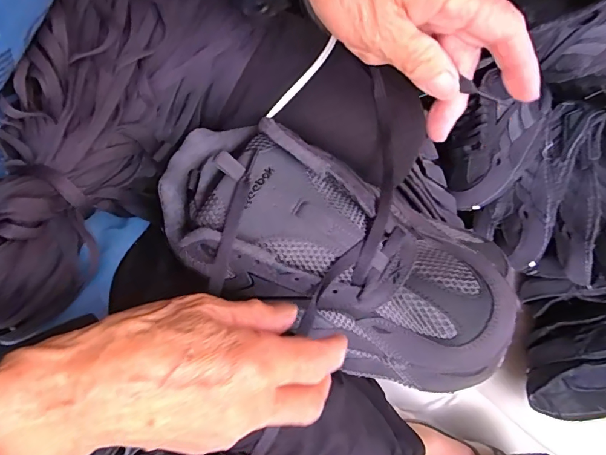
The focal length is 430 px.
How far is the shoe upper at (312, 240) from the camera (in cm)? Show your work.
Edge pixels: (164, 220), (514, 286)
True span ~ 23.7 cm
Span in pixels = sqrt((514 - 164)**2 + (286 - 220)**2) = 356 px
Depth = focal length * true span / span in pixels = 430 * 23.7 / 356 = 28.6 cm
